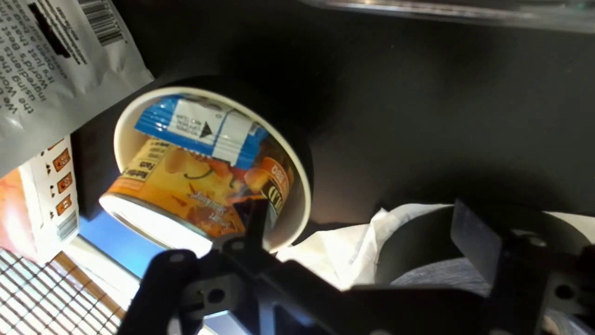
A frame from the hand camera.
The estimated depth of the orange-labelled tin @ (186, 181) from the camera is 152 mm.
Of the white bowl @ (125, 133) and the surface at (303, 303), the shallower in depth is the surface at (303, 303).
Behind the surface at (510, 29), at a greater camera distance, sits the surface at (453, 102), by 28 mm.
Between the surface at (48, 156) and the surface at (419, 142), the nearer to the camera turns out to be the surface at (419, 142).
